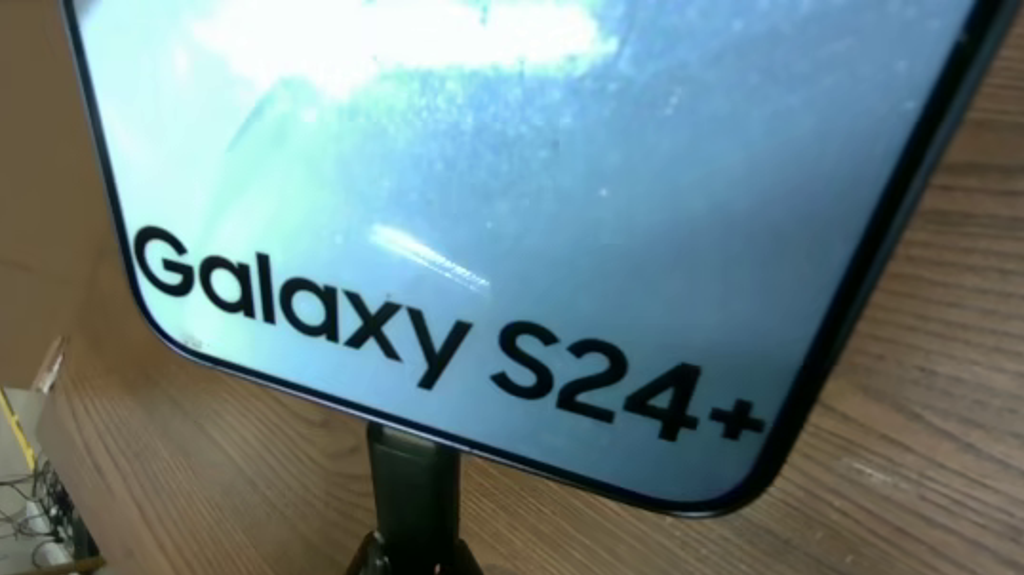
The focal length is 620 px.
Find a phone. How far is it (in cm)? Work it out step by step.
Location: (516, 219)
Edge pixels: (124, 257), (886, 257)
Size in pixels = 886 - 124 = 762 px
Physical size ≈ 7.4 cm
Depth = focal length × physical size / size in pixels = 620 × 7.4 / 762 = 6.0 cm
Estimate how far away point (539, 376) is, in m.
0.062
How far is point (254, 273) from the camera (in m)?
0.065
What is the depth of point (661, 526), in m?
0.297
